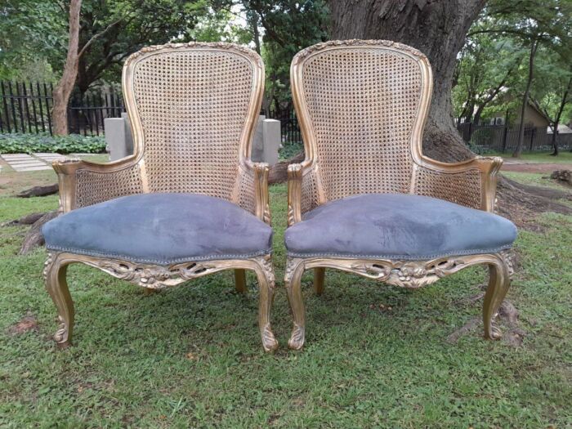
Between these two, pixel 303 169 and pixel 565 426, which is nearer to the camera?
pixel 565 426

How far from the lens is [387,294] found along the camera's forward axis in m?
2.29

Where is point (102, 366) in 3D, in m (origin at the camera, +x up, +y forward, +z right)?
(-0.61, 1.62, -0.74)

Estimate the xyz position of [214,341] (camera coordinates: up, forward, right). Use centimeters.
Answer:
(-57, 182, -32)

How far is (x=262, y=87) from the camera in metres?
2.16

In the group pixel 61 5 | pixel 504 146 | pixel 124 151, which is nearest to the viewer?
pixel 124 151

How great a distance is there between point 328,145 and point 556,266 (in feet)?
5.74

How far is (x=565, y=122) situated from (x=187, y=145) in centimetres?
3904

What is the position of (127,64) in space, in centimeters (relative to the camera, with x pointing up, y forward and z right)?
(84, 226, -89)

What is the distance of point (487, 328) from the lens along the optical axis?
5.96 feet

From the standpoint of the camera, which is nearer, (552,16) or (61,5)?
(552,16)

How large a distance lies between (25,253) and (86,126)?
998 cm

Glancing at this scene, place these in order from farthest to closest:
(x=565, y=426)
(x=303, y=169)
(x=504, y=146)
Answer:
(x=504, y=146), (x=303, y=169), (x=565, y=426)

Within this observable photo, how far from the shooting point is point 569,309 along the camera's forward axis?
2.10 metres

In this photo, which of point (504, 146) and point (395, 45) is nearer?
point (395, 45)

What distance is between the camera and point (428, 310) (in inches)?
83.7

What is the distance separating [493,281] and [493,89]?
19.8 metres

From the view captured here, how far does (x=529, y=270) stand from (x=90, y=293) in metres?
2.66

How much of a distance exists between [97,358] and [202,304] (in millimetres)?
606

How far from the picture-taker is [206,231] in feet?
4.84

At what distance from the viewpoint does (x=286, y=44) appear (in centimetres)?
914

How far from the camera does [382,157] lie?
90.4 inches

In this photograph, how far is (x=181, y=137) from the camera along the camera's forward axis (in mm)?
2254
